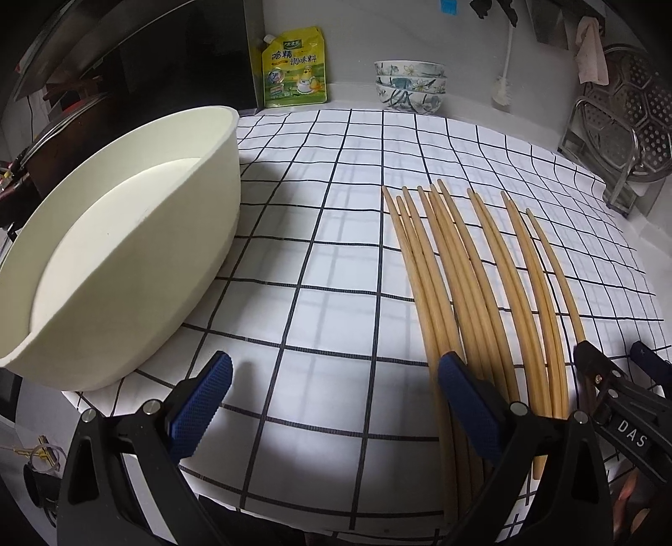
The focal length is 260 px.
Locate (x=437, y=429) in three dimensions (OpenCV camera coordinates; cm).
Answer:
(4.8, 6.9, 10.0)

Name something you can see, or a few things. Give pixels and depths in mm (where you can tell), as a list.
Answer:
- large cream basin [118,252]: 67 mm
- yellow pouch [294,67]: 363 mm
- pot [63,109]
- white black-checked cloth [328,235]: 179 mm

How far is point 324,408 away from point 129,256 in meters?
0.104

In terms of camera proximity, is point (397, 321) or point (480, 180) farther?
point (480, 180)

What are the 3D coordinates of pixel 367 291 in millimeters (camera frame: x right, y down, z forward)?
(18, 6, 149)

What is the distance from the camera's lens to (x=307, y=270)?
16.0cm

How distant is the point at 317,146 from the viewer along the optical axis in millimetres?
270

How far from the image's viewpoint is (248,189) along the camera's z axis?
21.9 cm

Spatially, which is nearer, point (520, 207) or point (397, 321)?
point (397, 321)

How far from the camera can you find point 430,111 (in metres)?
0.322

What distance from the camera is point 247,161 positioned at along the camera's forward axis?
0.842ft

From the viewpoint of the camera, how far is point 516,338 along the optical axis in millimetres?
125

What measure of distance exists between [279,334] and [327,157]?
0.660ft

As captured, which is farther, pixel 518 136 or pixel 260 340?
pixel 518 136

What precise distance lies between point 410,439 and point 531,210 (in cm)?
25.1

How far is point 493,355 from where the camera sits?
4.65 inches

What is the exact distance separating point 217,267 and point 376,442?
130mm

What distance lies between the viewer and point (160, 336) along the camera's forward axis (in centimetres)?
11.1
